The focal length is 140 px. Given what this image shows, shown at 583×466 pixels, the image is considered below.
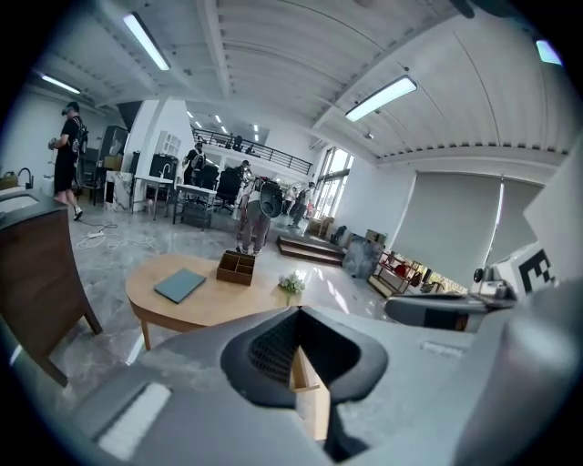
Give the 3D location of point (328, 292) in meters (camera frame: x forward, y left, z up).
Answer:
(1.758, -0.398, -0.737)

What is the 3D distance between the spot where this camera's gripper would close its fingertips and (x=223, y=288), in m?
0.670

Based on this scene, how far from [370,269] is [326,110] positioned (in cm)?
308.0

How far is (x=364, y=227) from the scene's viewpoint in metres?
3.235

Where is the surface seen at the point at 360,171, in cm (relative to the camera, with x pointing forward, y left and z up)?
(372.6, -185.7, 200.9)

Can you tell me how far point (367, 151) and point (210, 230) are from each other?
4.004m

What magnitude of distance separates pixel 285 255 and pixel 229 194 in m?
2.079

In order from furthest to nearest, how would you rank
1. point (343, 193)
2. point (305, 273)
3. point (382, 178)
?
point (343, 193) → point (382, 178) → point (305, 273)

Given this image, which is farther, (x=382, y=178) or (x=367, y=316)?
(x=382, y=178)

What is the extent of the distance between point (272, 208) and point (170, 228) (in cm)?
193.7

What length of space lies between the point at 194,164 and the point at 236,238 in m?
2.342

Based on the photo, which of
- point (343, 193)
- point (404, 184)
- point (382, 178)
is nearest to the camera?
point (404, 184)

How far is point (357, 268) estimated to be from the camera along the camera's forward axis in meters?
2.516

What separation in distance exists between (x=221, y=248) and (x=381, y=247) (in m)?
2.869

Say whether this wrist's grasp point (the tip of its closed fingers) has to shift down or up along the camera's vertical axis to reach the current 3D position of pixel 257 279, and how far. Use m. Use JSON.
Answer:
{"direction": "down", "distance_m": 0.203}

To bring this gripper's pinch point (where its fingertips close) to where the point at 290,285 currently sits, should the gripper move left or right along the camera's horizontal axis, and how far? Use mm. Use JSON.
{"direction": "left", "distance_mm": 58}

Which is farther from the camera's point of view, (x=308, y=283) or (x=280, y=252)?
(x=280, y=252)

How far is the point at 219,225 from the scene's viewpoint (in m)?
2.695

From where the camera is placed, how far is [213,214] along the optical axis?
2644 millimetres

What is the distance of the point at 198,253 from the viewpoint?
1.604 m

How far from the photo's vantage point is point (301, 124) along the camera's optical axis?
92.43 inches

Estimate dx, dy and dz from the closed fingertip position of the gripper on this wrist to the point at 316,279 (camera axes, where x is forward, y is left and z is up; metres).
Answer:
(1.912, -0.261, -0.583)

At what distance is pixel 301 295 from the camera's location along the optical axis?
79.2 cm

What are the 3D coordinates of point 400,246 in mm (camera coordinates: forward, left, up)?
(2398, -2035, -167)

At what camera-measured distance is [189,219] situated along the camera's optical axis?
2394 millimetres

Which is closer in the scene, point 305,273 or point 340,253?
point 305,273

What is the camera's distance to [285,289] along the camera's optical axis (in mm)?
795
